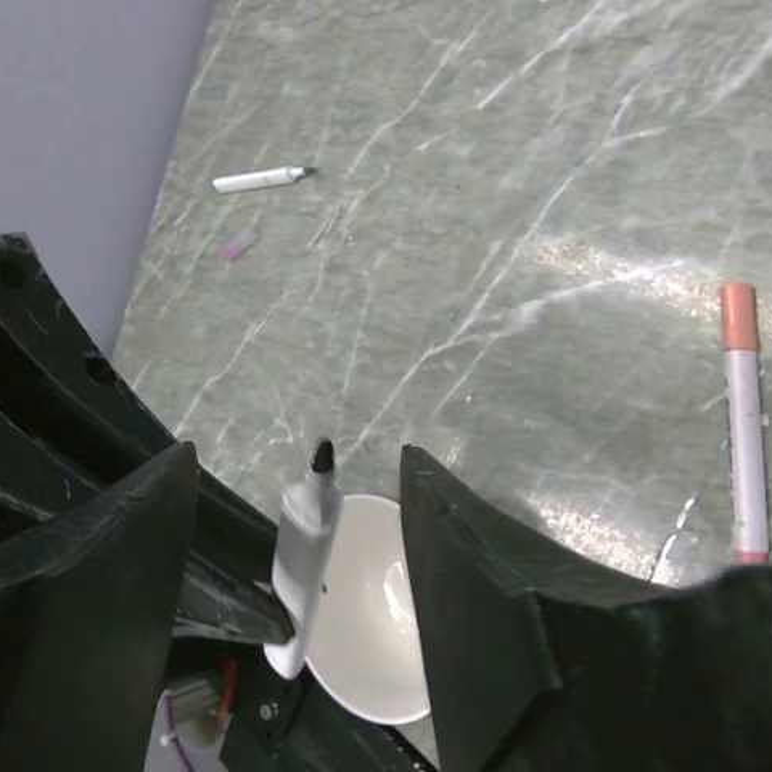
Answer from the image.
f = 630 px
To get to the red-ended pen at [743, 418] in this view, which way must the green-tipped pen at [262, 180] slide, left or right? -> right
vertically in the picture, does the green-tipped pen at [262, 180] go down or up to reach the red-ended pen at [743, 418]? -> down
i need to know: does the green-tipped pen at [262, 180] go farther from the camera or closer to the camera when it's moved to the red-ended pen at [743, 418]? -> closer
